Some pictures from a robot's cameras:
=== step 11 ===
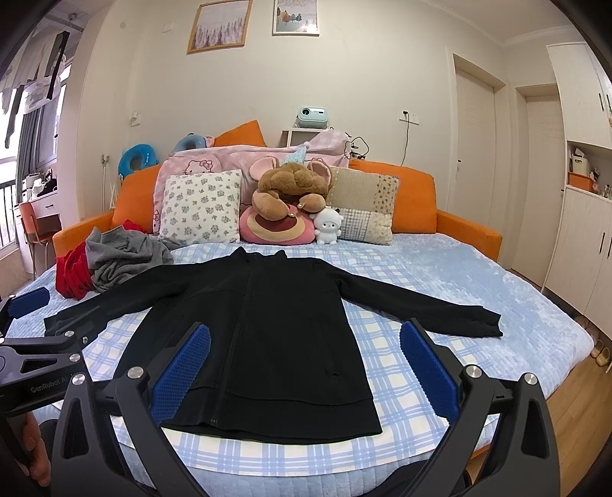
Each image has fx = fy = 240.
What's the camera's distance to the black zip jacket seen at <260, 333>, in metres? 0.422 metres
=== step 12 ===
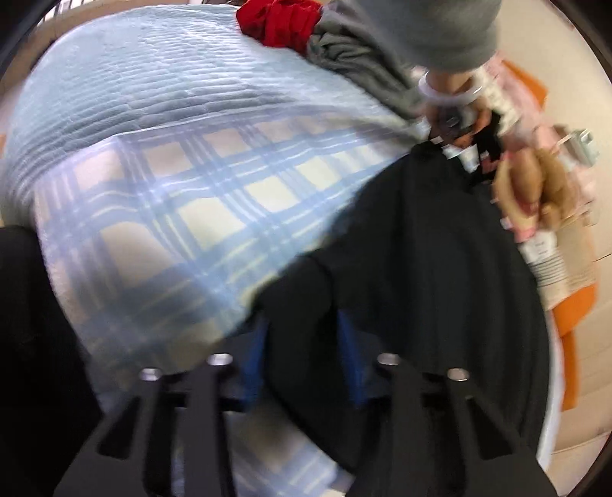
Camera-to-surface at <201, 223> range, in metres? 0.113 metres
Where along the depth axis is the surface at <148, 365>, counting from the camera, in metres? 0.075 metres
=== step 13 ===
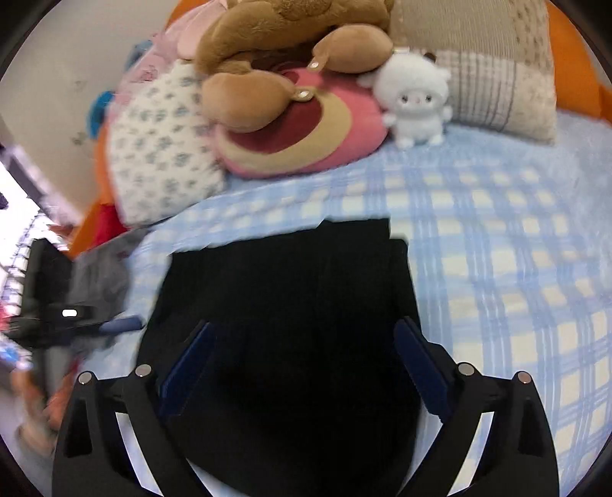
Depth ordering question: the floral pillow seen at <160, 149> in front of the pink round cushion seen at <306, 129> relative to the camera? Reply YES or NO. NO
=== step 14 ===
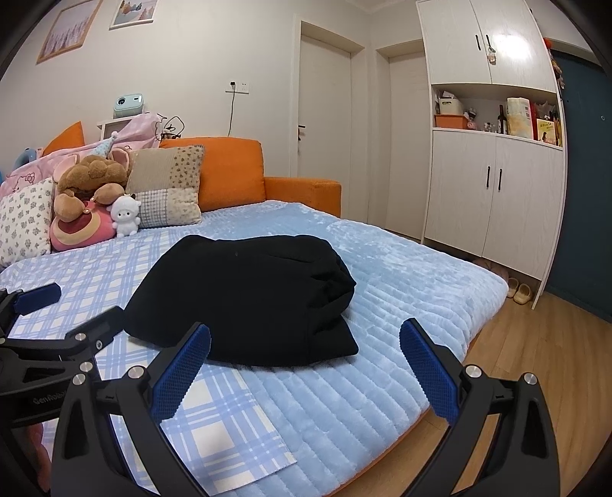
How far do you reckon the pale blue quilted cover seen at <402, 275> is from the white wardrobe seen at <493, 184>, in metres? 1.286 metres
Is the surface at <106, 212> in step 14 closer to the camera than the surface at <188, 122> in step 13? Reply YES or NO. NO
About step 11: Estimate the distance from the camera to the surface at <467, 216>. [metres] 1.823 metres
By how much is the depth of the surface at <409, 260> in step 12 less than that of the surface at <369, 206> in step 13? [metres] 0.132 metres
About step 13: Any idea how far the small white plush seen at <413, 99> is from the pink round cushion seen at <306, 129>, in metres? 0.175 metres
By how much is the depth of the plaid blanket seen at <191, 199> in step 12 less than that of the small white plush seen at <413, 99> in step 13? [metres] 0.153 metres
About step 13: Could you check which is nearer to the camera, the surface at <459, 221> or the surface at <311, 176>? the surface at <459, 221>
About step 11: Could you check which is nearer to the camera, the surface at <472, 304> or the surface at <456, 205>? the surface at <472, 304>
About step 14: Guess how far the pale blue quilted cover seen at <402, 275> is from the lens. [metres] 0.371 metres
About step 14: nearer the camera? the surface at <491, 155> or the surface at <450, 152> the surface at <491, 155>
